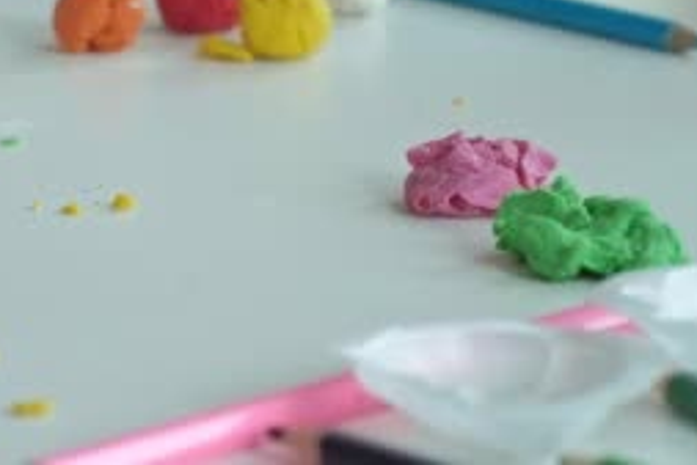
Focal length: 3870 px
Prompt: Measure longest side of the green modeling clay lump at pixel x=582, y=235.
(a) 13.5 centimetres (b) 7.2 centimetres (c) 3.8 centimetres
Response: (c) 3.8 centimetres

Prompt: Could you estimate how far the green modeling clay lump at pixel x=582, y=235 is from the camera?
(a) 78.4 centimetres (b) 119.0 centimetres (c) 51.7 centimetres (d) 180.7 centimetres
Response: (a) 78.4 centimetres

